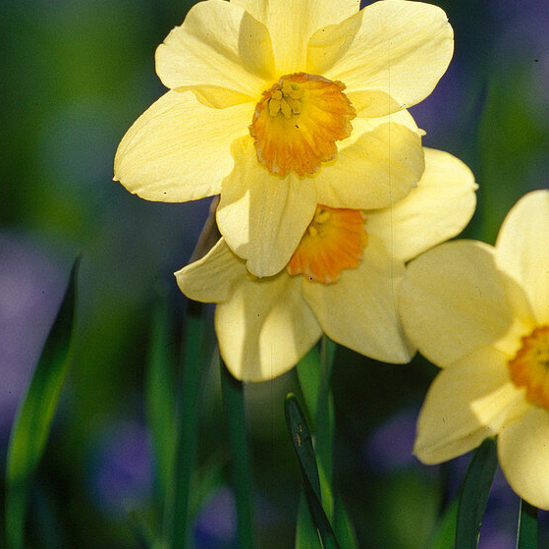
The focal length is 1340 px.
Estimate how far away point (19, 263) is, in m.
0.550
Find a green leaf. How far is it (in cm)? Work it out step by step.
Position in the image: (159, 395)
Edges: (159, 289), (162, 522)
Size in the image = √((162 − 159)² + (522 − 289)²) = 233 px
Real size ≈ 6.6 cm
Depth = focal length × real size / size in the image = 1340 × 6.6 / 233 = 38.0 cm
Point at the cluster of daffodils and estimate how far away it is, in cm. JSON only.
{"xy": [386, 227], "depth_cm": 29.6}
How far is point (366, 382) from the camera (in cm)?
53.7
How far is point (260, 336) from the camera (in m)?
0.288
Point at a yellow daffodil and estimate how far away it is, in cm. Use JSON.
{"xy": [286, 96], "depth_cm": 28.7}
